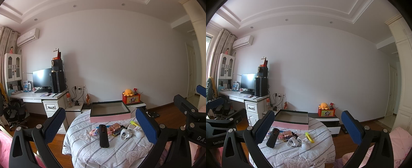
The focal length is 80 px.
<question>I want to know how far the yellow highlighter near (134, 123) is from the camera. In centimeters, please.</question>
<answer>The camera is separated from the yellow highlighter near (134, 123) by 44.8 centimeters.</answer>
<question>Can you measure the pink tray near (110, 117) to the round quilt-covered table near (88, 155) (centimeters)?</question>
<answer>The pink tray near (110, 117) and the round quilt-covered table near (88, 155) are 29.8 centimeters apart.</answer>
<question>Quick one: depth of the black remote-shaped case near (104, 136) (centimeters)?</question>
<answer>From the lens, the black remote-shaped case near (104, 136) is about 34.3 centimeters away.</answer>
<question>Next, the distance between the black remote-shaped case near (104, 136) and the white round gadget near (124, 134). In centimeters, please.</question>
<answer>The distance of the black remote-shaped case near (104, 136) from the white round gadget near (124, 134) is about 10.9 centimeters.</answer>
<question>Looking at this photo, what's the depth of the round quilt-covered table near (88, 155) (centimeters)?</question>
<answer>The camera sees the round quilt-covered table near (88, 155) at a depth of 25.9 centimeters.</answer>
